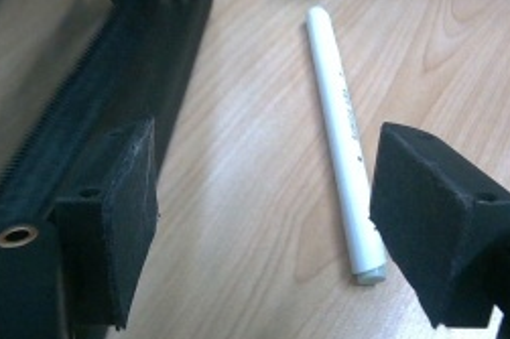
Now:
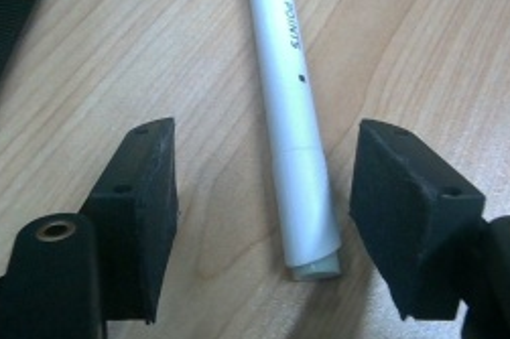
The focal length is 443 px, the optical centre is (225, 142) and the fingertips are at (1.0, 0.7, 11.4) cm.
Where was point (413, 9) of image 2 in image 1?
[430, 112]
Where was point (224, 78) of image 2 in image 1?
[305, 155]
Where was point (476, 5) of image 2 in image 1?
[474, 110]
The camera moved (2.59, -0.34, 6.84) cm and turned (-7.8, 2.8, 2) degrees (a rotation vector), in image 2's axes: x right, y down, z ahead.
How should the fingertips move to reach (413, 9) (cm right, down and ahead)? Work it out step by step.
Same point in image 1: (430, 112)
Lens distortion: small
Corrected for the turn = (430, 112) rotated by (7.8, -2.8, -2) degrees = (406, 45)
Shift in y = 45 − 9 = 36 px
Pixels from centre = 45 − 142 = -97 px
Depth = (focal length × move down − pixels from centre × move ahead) ÷ shift = (443 × (-0.34) − (-97) × 6.84) ÷ 36 = (-150.62 − (-663.48)) ÷ 36 = 512.86 ÷ 36 = 14.2 cm
Right of the camera = (x − centre x) × depth ÷ focal length = (413 − 225) × 14.2 ÷ 443 = 6.0 cm
Down from the camera = (y − centre y) × depth ÷ focal length = (9 − 142) × 14.2 ÷ 443 = -4.3 cm
From the fingertips = (right, down, depth) − fingertips = (6.0, -4.3, 14.2) − (1.0, 0.7, 11.4) = (5.0, -5.0, 2.8) cm
Would the fingertips close on that exact spot? no
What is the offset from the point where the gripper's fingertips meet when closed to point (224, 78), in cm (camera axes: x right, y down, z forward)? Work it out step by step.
Same point in image 1: (305, 155)
Lens distortion: small
Corrected for the turn = (305, 155) rotated by (7.8, -2.8, -2) degrees = (283, 92)
Shift in x = 283 − 224 = 59 px
Pixels from centre = 283 − 225 = 58 px
Depth = (focal length × move right − pixels from centre × move ahead) ÷ shift = (443 × 2.59 − 58 × 6.84) ÷ 59 = (1147.37 − 396.72) ÷ 59 = 750.65 ÷ 59 = 12.7 cm
Right of the camera = (x − centre x) × depth ÷ focal length = (224 − 225) × 12.7 ÷ 443 = 0.0 cm
Down from the camera = (y − centre y) × depth ÷ focal length = (78 − 142) × 12.7 ÷ 443 = -1.8 cm
From the fingertips = (right, down, depth) − fingertips = (0.0, -1.8, 12.7) − (1.0, 0.7, 11.4) = (-1.0, -2.5, 1.3) cm
Would the fingertips close on that exact spot? no
